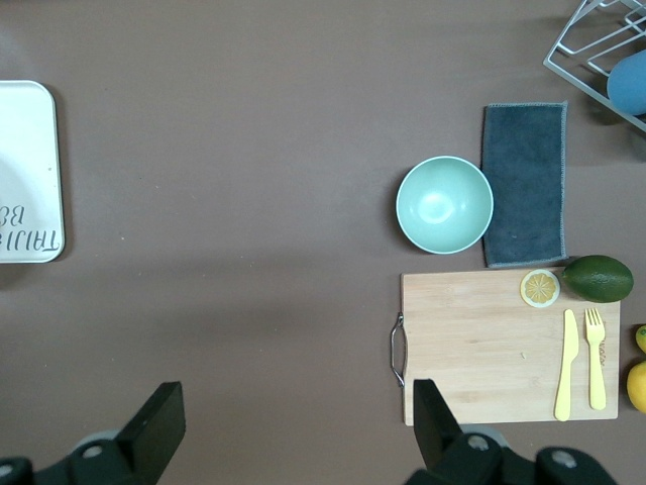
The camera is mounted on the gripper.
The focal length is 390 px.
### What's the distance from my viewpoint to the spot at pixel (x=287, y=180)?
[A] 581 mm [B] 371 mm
A

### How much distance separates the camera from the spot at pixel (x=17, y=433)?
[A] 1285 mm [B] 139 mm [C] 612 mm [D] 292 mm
C

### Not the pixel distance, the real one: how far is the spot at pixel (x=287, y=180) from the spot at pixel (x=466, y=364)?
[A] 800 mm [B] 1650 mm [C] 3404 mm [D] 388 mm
D

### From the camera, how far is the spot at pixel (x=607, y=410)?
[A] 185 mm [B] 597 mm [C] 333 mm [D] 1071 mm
B

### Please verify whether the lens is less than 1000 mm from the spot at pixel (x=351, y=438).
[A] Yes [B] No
A

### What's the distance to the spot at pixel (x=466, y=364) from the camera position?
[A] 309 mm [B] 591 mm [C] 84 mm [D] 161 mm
B

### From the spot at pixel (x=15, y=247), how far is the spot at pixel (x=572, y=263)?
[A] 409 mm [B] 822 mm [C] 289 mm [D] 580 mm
B

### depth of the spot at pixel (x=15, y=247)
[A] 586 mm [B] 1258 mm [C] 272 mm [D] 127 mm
A

